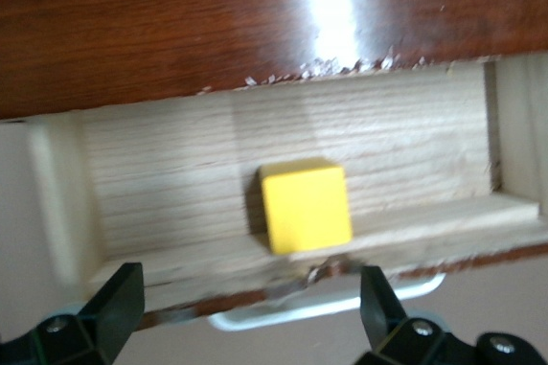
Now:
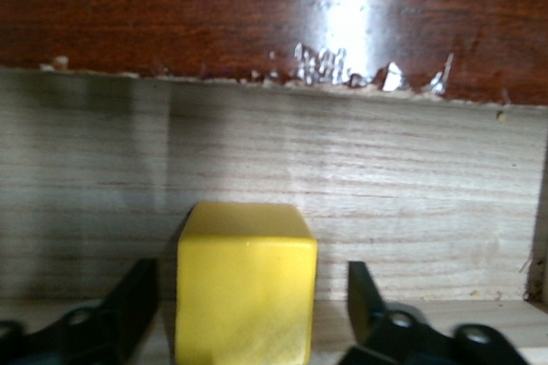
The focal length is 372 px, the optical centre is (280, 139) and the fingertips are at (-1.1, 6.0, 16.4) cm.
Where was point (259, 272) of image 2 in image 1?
[312, 191]
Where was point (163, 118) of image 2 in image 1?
[229, 115]
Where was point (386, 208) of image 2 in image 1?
[384, 147]
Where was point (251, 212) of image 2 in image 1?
[297, 162]
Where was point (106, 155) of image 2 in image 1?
[198, 146]
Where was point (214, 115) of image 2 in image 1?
[260, 107]
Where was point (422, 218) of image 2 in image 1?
[410, 149]
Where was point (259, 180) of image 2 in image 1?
[297, 144]
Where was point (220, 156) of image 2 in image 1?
[269, 133]
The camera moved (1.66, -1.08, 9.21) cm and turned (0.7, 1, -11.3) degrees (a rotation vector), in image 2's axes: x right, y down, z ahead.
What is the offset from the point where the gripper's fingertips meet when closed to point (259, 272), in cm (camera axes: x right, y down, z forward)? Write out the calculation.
In image 1: (312, 191)
Lens distortion: small
Corrected for the turn = (312, 191) rotated by (-0.7, -1, 11.3) degrees = (294, 200)
Disparity in y = 200 - 272 = -72 px
Pixels from centre = 200 - 139 = 61 px
Depth = (focal length * move down - pixels from centre * move ahead) / disparity = (372 * (-1.08) - 61 * 9.21) / (-72) = (-401.76 - 561.81) / (-72) = -963.57 / (-72) = 13.4 cm
Right of the camera = (x - centre x) * depth / focal length = (259 - 280) * 13.4 / 372 = -0.8 cm
Down from the camera = (y - centre y) * depth / focal length = (272 - 139) * 13.4 / 372 = 4.8 cm
Offset = (right, down, depth) - fingertips = (-0.8, 4.8, 13.4) - (-1.1, 6.0, 16.4) = (0.3, -1.2, -3.0) cm
Is that point where the fingertips would close? maybe
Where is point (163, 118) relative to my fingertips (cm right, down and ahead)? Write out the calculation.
In image 1: (229, 115)
Lens distortion: small
Corrected for the turn = (229, 115) rotated by (-0.7, -1, 11.3) degrees = (228, 109)
Disparity in x = 228 - 163 = 65 px
Pixels from centre = 228 - 280 = -52 px
Depth = (focal length * move right - pixels from centre * move ahead) / disparity = (372 * 1.66 - (-52) * 9.21) / 65 = (617.52 - (-478.92)) / 65 = 1096.44 / 65 = 16.9 cm
Right of the camera = (x - centre x) * depth / focal length = (163 - 280) * 16.9 / 372 = -5.3 cm
Down from the camera = (y - centre y) * depth / focal length = (118 - 139) * 16.9 / 372 = -1.0 cm
Offset = (right, down, depth) - fingertips = (-5.3, -1.0, 16.9) - (-1.1, 6.0, 16.4) = (-4.2, -7.0, 0.5) cm
Is that point where the fingertips would close? no
